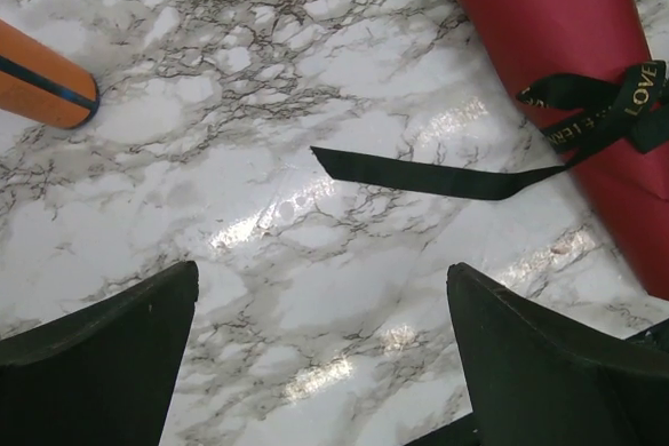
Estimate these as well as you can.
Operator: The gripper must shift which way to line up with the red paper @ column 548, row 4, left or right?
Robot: Right, no doubt.
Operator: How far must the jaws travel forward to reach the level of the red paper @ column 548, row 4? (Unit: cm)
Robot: That'd be 22.8 centimetres.
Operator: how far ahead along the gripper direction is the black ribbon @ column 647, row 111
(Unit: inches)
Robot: Roughly 6.2 inches ahead of the tips.
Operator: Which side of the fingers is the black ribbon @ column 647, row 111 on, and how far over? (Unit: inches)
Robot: 8.3 inches right, approximately.
